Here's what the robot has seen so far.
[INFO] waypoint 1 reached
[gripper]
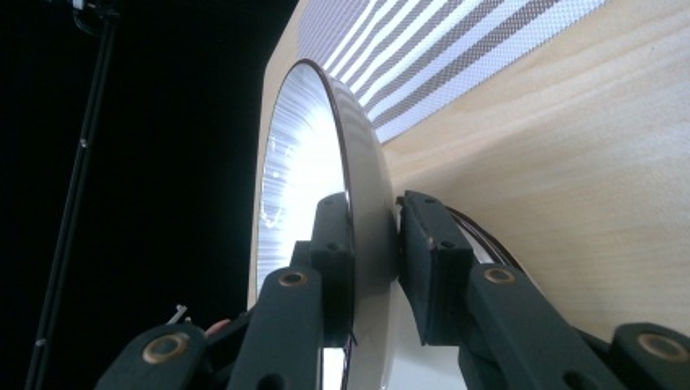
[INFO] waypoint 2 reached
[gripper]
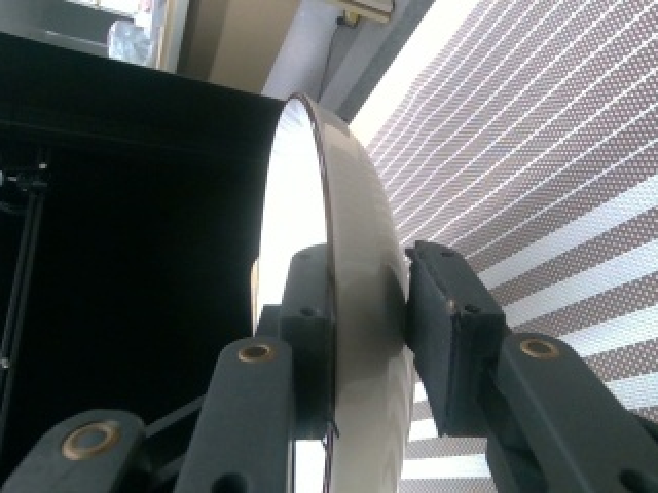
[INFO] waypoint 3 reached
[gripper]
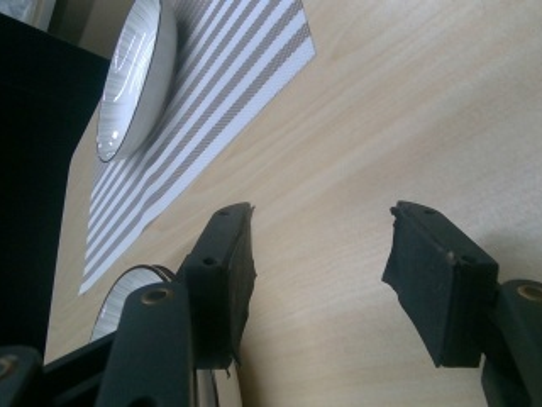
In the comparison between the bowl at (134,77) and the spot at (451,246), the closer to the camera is the spot at (451,246).
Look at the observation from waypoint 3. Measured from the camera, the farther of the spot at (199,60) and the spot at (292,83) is the spot at (199,60).
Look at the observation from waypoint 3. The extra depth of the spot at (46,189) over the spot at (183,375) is one thousand four hundred thirty-five millimetres.
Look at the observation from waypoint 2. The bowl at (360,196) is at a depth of one hundred six millimetres.
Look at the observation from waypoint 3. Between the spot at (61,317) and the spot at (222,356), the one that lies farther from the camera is the spot at (61,317).
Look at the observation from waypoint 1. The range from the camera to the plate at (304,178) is two hundred sixteen millimetres.
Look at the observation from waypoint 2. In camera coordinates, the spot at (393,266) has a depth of one hundred three millimetres.
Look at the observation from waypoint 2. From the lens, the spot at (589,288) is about one hundred ninety-one millimetres away.
